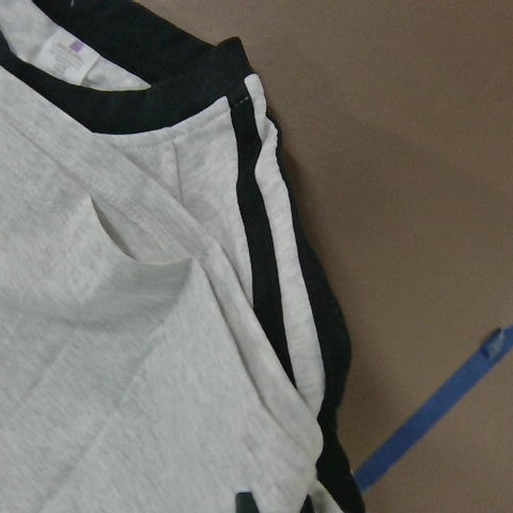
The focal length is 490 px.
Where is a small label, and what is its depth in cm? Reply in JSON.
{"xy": [64, 56], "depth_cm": 24.2}
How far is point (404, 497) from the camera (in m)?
0.223
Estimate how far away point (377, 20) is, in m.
0.218
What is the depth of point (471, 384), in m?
0.217
